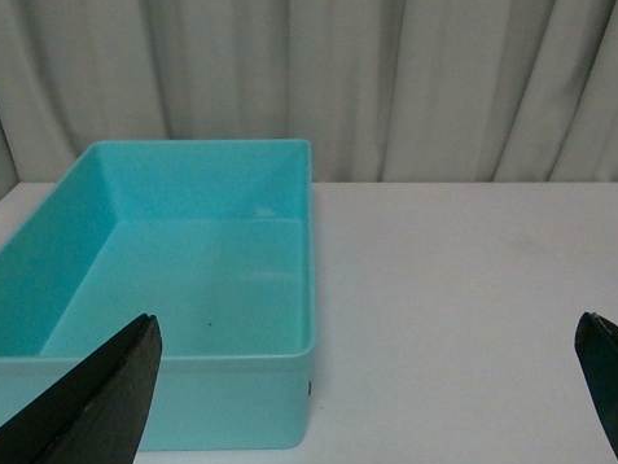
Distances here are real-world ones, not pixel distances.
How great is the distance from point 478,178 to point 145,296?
0.440m

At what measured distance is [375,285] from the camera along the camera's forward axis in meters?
0.522

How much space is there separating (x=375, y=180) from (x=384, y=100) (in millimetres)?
112

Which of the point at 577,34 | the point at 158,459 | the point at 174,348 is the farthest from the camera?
the point at 577,34

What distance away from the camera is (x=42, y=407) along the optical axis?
75 millimetres

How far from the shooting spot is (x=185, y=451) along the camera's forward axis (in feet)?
1.196

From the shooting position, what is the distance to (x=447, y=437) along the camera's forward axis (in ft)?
1.234

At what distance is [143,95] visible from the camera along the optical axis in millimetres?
591

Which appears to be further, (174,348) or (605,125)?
(605,125)

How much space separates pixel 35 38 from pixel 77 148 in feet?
0.446

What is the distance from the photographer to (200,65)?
22.82 inches

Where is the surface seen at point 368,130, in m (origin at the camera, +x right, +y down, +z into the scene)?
(0.073, -0.124, 0.626)

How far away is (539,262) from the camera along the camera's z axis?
0.565 meters

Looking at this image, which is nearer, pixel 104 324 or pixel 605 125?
pixel 104 324

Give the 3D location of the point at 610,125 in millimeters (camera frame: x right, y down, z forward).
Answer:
(373, -132, 625)

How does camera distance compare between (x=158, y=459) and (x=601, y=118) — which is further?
(x=601, y=118)

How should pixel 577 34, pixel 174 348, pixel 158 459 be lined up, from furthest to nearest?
pixel 577 34
pixel 174 348
pixel 158 459

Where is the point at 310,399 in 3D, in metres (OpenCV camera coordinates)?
(0.001, 0.128, 0.402)

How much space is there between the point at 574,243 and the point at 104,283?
52.1cm

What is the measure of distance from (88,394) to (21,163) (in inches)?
26.49

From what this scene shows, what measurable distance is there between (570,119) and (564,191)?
12.5 cm

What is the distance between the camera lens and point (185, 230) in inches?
23.60

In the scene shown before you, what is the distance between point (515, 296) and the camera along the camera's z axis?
0.512 metres
